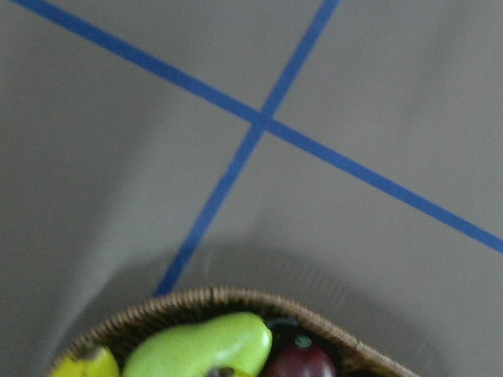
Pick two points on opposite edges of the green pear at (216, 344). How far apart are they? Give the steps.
True size: about 8.1 cm
Edges: (140, 344), (270, 344)
Apparent size = 270 - 140 = 130 px
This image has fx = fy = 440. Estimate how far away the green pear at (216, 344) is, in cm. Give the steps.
Depth = focal length * true size / apparent size = 440 * 8.1 / 130 = 27.4 cm
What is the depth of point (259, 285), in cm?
31.9
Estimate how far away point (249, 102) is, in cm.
30.9
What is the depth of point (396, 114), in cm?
33.0
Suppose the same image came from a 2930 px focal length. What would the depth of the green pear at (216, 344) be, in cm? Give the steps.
Depth = focal length * true size / apparent size = 2930 * 8.1 / 130 = 182.6 cm
